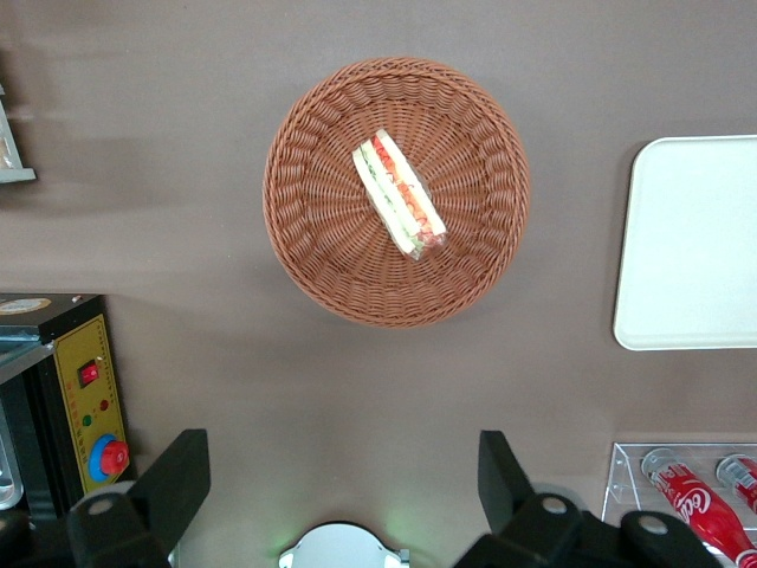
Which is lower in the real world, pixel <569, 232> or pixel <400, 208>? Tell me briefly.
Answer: It's pixel <569, 232>.
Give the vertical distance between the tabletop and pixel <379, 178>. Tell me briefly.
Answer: Its height is 72 mm.
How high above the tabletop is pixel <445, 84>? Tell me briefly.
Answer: Its height is 52 mm.
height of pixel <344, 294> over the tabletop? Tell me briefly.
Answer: It's 34 mm up.
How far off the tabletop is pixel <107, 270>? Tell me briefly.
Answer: It's 0 mm up.
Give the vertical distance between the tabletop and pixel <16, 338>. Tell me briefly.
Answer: It's 125 mm up.
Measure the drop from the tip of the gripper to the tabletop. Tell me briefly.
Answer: The tips are 423 mm up.
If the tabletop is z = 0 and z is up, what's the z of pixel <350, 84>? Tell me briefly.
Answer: It's 49 mm up.
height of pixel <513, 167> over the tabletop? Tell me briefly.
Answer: It's 58 mm up.
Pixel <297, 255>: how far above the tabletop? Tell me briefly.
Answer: Its height is 39 mm.
